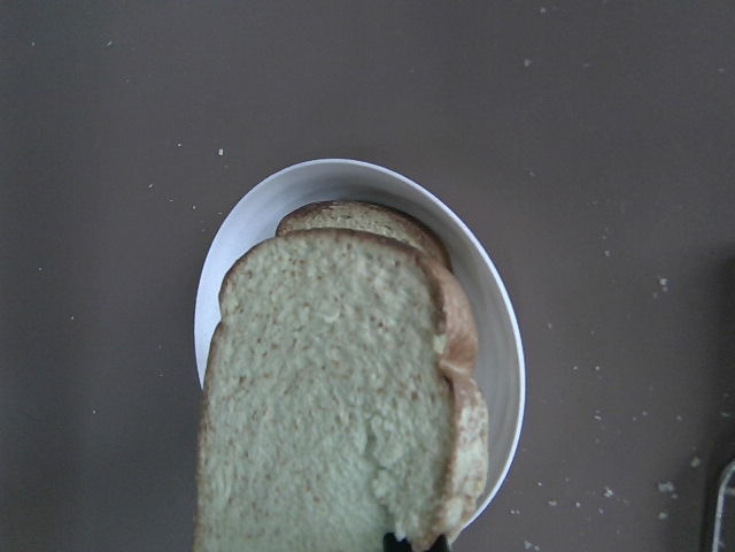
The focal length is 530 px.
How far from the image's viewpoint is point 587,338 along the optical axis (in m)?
0.232

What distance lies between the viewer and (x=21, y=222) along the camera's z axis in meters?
0.480

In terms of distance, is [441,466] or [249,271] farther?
[249,271]

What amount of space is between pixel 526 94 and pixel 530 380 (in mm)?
130

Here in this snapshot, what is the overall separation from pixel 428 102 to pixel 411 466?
0.594ft

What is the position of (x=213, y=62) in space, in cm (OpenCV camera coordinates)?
(-9.9, -13.5, 33.8)

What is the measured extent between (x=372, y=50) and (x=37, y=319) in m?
0.394

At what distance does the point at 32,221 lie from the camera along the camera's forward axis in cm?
46.9

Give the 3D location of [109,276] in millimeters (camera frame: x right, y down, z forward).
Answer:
(-202, 2, 414)

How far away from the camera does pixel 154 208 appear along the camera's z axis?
37.9cm

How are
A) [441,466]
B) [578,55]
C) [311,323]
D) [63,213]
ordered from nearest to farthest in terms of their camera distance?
[441,466]
[311,323]
[578,55]
[63,213]

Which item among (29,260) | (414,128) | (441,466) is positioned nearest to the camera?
(441,466)

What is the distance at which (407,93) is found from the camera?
26.9 centimetres

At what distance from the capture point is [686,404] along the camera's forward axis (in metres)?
0.214

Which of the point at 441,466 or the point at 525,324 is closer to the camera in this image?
the point at 441,466

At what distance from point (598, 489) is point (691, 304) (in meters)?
0.090

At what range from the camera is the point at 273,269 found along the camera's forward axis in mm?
185

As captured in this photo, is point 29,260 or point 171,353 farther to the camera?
point 29,260

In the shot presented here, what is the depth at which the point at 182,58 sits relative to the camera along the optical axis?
0.353 meters

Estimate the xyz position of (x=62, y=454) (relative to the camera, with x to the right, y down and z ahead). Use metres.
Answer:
(-0.274, 0.161, 0.473)

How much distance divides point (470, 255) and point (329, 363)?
101mm

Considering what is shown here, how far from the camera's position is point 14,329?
1.648ft

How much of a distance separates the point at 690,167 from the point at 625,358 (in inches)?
3.20
